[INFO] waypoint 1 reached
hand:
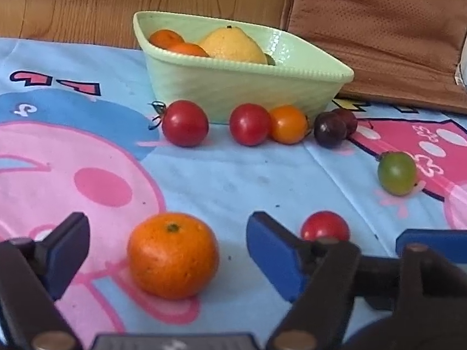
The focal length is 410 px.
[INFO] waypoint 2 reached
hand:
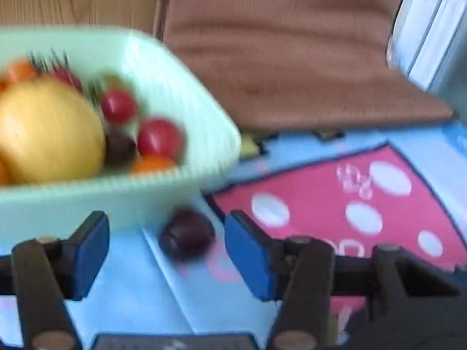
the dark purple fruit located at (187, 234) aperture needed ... 26mm.
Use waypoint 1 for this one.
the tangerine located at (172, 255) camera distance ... 147mm.
